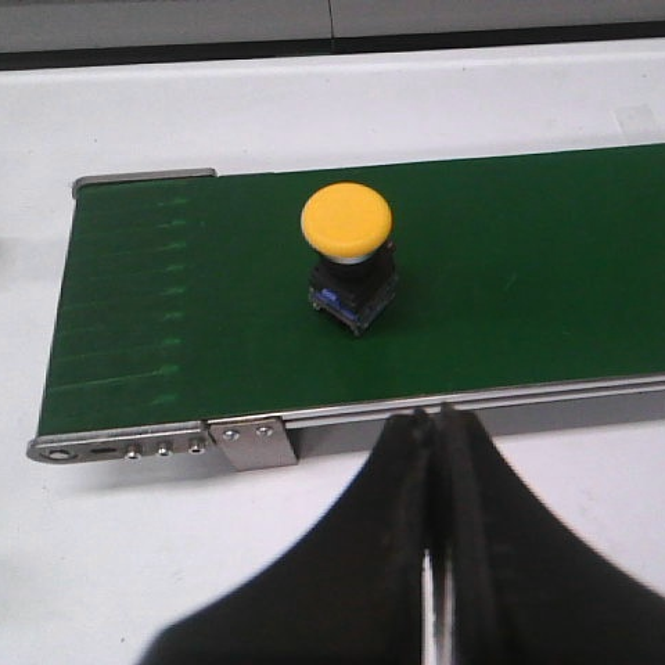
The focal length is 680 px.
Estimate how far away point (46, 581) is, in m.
0.343
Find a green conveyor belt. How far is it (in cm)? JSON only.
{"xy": [590, 263], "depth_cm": 36.7}
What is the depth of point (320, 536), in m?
0.079
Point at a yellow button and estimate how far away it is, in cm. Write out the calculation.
Location: (348, 218)
Endpoints: (301, 220), (391, 220)
Span in the image = 391 - 301 = 90 px
Physical span ≈ 3.8 cm
Depth = focal length * physical span / span in the image = 680 * 3.8 / 90 = 28.7 cm
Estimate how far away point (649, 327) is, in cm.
34.7
